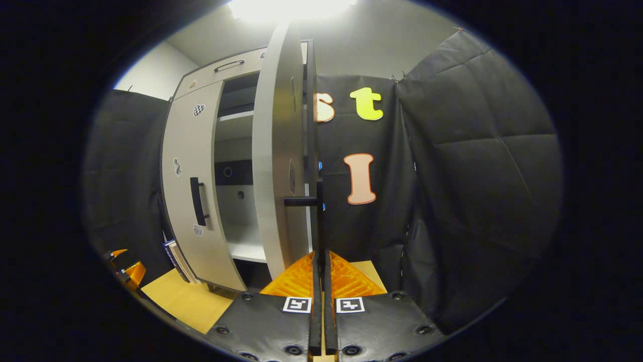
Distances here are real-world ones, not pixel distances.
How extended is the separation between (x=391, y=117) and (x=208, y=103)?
100.6cm

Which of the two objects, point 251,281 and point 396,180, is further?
point 396,180

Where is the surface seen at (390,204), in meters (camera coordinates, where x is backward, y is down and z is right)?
(-0.944, 0.141, 0.421)

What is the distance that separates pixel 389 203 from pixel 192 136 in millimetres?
1041

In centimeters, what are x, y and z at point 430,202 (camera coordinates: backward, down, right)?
(-71.4, 10.4, 56.6)

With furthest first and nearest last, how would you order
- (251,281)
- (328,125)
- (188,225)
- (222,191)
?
(328,125) > (222,191) > (251,281) > (188,225)

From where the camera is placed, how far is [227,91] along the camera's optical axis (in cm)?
41.7

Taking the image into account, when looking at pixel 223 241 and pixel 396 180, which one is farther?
pixel 396 180

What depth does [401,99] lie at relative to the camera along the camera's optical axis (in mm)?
839

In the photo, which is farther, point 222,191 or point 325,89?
point 325,89

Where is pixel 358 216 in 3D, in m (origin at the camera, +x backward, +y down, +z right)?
(-0.951, 0.217, 0.221)

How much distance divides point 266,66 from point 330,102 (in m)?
0.97

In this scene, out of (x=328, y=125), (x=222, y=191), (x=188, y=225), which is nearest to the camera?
(x=188, y=225)

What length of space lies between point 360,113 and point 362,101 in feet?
0.38

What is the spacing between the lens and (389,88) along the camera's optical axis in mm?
901

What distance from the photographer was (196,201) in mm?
329

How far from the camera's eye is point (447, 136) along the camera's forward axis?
19.58 inches

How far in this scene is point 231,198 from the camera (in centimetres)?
64.6

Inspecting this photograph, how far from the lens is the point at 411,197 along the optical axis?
2.854 ft

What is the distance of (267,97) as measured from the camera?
88 millimetres

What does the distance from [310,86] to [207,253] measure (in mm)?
636

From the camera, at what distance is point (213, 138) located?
350 mm

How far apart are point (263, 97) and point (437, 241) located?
0.94m
